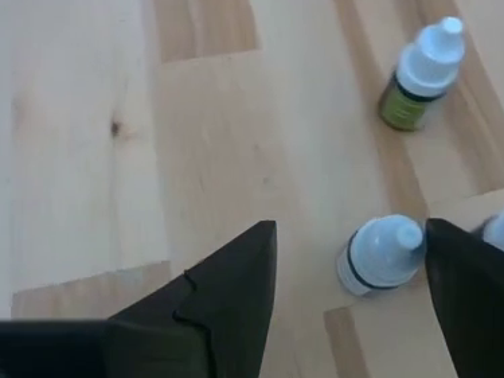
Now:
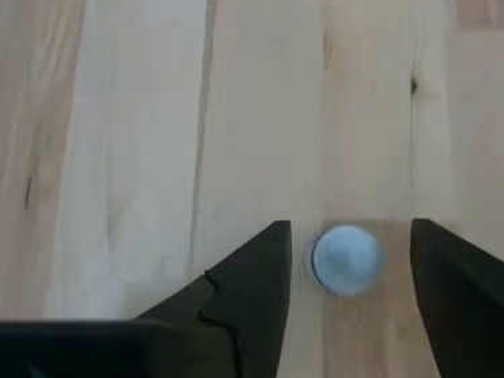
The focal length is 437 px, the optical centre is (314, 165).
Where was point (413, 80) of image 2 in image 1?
[114, 124]
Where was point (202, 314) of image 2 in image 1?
on the gripper
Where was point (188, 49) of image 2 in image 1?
out of view
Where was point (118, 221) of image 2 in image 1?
out of view
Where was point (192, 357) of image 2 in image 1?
on the gripper
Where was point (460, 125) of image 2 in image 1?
[169, 158]
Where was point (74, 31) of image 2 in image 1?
out of view
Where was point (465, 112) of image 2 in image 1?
[174, 143]
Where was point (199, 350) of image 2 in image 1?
on the gripper
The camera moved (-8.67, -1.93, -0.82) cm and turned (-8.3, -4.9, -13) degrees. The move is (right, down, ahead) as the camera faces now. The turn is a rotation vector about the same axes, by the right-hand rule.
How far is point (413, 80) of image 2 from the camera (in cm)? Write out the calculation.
In image 1: (114, 124)
Lens distortion: small
With the camera's turn undone = (114, 124) rotated by (8.3, 4.9, 13) degrees = (173, 22)
Shift in x = 173 − 413 = -240 px
Pixels from centre = 173 − 314 = -141 px
Depth = (focal length × move right − pixels from centre × move ahead) / shift = (437 × (-8.67) − (-141) × (-0.82)) / (-240) = (-3788.79 − 115.62) / (-240) = -3904.41 / (-240) = 16.3 cm
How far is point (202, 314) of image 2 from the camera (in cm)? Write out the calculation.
In image 1: it moves with the camera, so can't triangulate
Depth ≈ 6.2 cm
